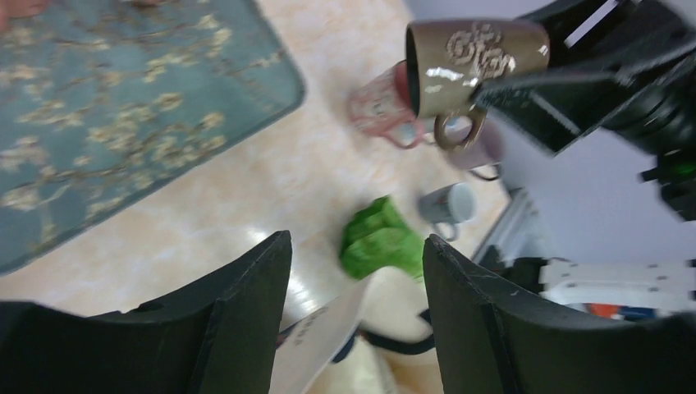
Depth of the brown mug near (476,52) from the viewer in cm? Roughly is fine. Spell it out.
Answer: twenty-two centimetres
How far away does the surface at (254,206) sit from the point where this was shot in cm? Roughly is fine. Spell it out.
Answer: forty-eight centimetres
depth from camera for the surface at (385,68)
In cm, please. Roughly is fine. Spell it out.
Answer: sixty-eight centimetres
